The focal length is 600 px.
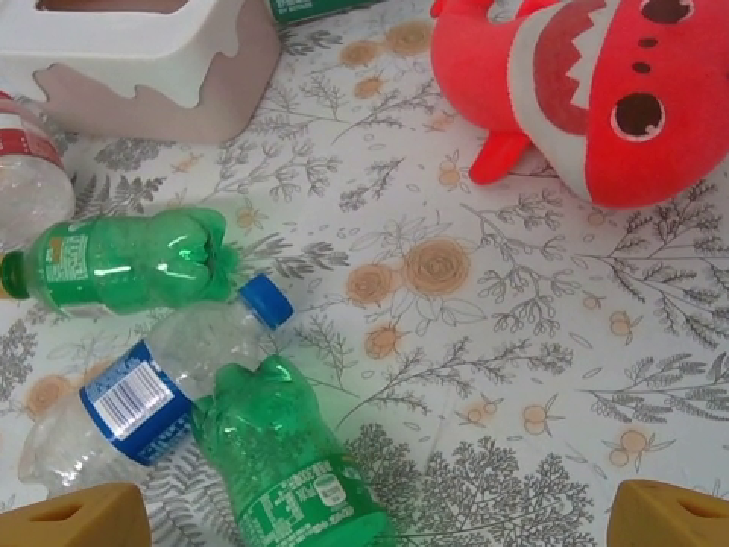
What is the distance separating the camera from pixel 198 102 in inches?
15.96

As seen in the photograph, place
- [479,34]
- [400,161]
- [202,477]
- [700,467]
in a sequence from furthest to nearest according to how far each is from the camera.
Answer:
[400,161] > [479,34] > [202,477] > [700,467]

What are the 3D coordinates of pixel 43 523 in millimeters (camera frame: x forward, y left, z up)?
(76, 41, -32)

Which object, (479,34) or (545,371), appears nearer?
(545,371)

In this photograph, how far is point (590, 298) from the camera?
0.325m

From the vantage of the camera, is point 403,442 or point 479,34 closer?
point 403,442

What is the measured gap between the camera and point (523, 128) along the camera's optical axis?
1.113 ft

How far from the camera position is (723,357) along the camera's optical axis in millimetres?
294

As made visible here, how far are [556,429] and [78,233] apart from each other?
28.9 cm

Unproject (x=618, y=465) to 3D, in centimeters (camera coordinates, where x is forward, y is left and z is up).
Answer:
(28.1, -12.2, -9.2)

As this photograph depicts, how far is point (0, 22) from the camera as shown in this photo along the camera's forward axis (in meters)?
0.439

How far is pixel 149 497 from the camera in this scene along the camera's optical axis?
0.328m

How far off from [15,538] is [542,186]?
34.3cm

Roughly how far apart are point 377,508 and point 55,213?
11.52 inches

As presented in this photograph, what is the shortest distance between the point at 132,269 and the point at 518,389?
224mm

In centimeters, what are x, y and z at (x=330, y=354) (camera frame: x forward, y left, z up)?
(34.5, 2.0, -4.7)

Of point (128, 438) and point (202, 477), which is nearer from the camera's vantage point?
point (128, 438)

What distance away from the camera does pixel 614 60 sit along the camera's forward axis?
290 mm

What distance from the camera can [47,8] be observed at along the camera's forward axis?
441 millimetres

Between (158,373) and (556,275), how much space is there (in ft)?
0.722

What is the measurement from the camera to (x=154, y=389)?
0.976ft

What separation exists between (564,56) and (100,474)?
1.024 feet

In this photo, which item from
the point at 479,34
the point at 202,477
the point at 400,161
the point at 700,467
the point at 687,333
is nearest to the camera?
the point at 700,467
